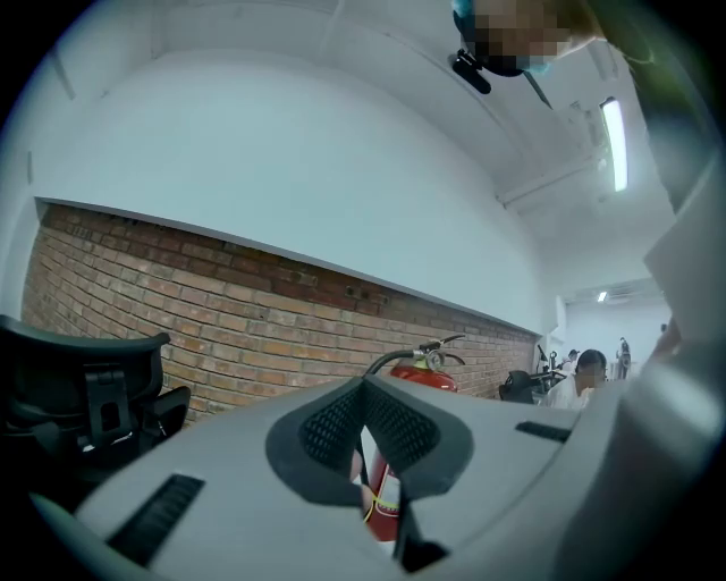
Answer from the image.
Operator: What distance is the extinguisher from the camera at? (Unit: mm) Answer in a sentence.
Robot: The extinguisher sits about 273 mm away.
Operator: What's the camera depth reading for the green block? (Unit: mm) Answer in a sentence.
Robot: I don't see any green block in this image.
